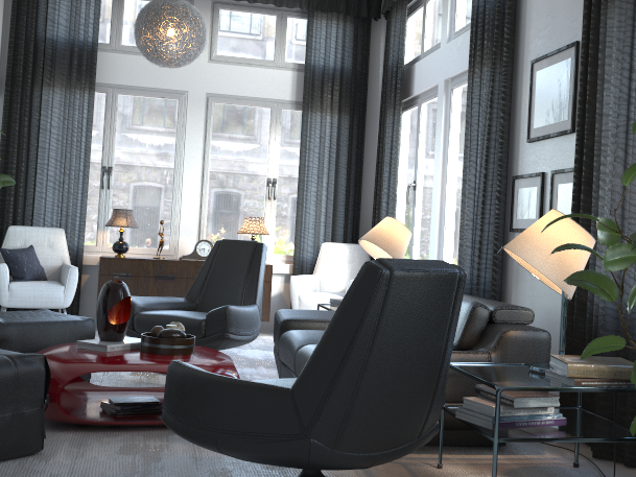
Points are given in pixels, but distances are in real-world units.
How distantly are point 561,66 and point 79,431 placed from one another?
9.58ft

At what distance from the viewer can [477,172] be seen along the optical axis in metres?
5.71

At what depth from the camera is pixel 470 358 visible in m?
3.73

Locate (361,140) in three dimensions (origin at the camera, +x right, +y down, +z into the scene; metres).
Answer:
(0.40, -0.90, 8.43)

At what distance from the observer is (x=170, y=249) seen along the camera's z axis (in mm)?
8237

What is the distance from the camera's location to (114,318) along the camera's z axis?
14.7 feet

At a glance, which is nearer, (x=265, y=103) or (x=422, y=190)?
(x=422, y=190)

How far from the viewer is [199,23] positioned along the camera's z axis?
21.8 ft

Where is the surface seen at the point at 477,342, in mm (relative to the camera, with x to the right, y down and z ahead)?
(687, 449, 3951)

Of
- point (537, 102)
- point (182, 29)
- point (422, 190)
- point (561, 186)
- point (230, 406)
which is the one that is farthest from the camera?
point (422, 190)

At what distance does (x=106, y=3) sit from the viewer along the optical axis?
815 cm

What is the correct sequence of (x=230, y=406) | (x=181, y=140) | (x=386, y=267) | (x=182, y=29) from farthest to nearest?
(x=181, y=140) > (x=182, y=29) > (x=230, y=406) > (x=386, y=267)

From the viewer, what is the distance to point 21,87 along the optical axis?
7.91m

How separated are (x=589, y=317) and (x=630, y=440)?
3.56 feet

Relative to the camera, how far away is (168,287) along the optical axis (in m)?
7.76

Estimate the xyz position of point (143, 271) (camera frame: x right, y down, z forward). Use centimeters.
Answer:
(-141, 27, 772)

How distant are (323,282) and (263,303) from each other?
62 cm

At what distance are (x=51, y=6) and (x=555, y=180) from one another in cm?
498

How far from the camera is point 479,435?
3960 millimetres

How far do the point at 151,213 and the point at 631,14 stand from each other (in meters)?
5.28

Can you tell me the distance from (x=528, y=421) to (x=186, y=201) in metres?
5.53

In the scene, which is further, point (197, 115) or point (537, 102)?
point (197, 115)

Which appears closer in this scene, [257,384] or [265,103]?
[257,384]
